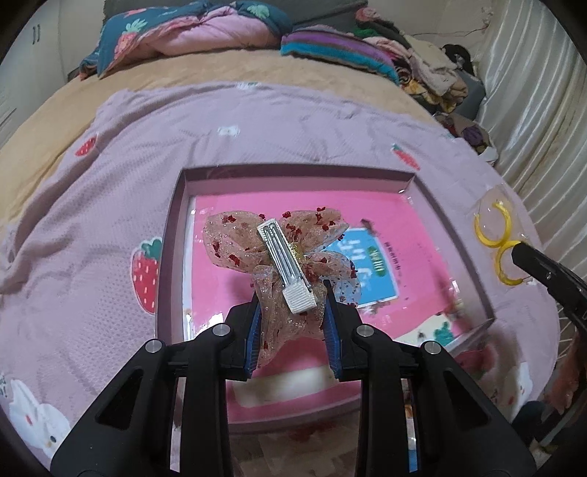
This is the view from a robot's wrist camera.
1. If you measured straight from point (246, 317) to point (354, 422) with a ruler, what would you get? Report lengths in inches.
5.2 inches
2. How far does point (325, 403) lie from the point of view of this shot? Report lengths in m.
0.135 metres
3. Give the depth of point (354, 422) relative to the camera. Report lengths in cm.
12.3 centimetres
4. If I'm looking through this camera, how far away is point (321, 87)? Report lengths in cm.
53.4 centimetres
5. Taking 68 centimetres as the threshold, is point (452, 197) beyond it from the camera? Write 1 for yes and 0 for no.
0
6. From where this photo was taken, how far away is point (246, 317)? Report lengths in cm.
8.8 centimetres
